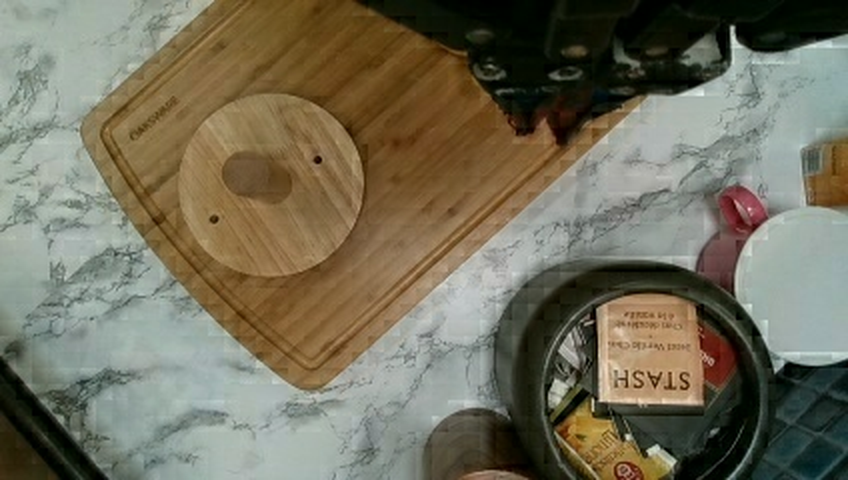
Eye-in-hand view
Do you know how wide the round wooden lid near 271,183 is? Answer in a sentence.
I'd estimate 14.1cm.
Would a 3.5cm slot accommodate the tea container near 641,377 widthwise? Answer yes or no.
no
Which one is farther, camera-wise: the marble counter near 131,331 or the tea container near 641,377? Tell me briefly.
The marble counter, by depth.
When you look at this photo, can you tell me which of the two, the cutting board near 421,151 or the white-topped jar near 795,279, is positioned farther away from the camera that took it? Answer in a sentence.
The cutting board is deeper.
